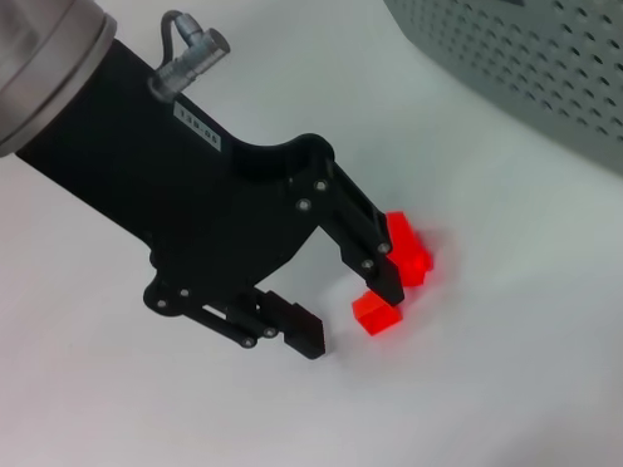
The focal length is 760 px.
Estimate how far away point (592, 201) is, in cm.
31.2
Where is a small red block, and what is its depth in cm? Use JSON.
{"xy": [374, 313], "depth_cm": 31.2}
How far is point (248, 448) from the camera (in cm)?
31.2
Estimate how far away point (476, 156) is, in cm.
35.9
